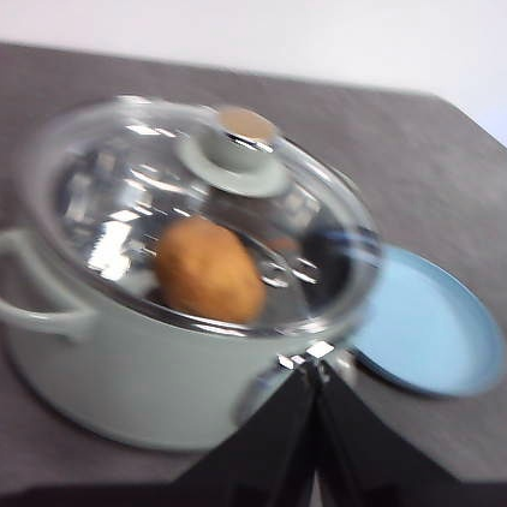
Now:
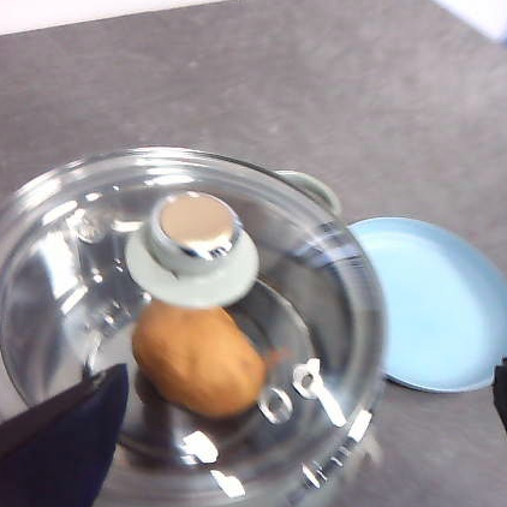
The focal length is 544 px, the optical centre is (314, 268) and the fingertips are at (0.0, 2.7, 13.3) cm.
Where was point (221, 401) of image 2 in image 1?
[220, 304]
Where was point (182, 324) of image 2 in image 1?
[203, 238]
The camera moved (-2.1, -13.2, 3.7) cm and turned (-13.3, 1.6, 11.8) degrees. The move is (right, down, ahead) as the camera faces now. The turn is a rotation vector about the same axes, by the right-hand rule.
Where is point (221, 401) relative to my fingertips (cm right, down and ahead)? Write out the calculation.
Same point in image 1: (220, 304)
Lens distortion: small
With the camera's turn undone = (220, 304) rotated by (13.3, -1.6, -11.8) degrees = (200, 198)
Shift in y = 198 − 401 = -203 px
Pixels from centre = 198 − 268 = -70 px
Depth = (focal length × move down − pixels from centre × move ahead) ÷ shift = (544 × (-13.2) − (-70) × 3.7) ÷ (-203) = (-7180.8 − (-259)) ÷ (-203) = -6921.8 ÷ (-203) = 34.1 cm
Right of the camera = (x − centre x) × depth ÷ focal length = (221 − 314) × 34.1 ÷ 544 = -5.8 cm
Down from the camera = (y − centre y) × depth ÷ focal length = (401 − 268) × 34.1 ÷ 544 = 8.3 cm
From the fingertips = (right, down, depth) − fingertips = (-5.8, 8.3, 34.1) − (0.0, 2.7, 13.3) = (-5.8, 5.6, 20.8) cm
Would the fingertips close on that exact spot? no
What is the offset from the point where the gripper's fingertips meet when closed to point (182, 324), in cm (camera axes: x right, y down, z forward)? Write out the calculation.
Same point in image 1: (203, 238)
Lens distortion: small
With the camera's turn undone = (203, 238) rotated by (13.3, -1.6, -11.8) degrees = (166, 134)
Shift in y = 134 − 324 = -190 px
Pixels from centre = 134 − 268 = -134 px
Depth = (focal length × move down − pixels from centre × move ahead) ÷ shift = (544 × (-13.2) − (-134) × 3.7) ÷ (-190) = (-7180.8 − (-495.8)) ÷ (-190) = -6685 ÷ (-190) = 35.2 cm
Right of the camera = (x − centre x) × depth ÷ focal length = (182 − 314) × 35.2 ÷ 544 = -8.5 cm
Down from the camera = (y − centre y) × depth ÷ focal length = (324 − 268) × 35.2 ÷ 544 = 3.6 cm
From the fingertips = (right, down, depth) − fingertips = (-8.5, 3.6, 35.2) − (0.0, 2.7, 13.3) = (-8.5, 0.9, 21.9) cm
Would the fingertips close on that exact spot? no
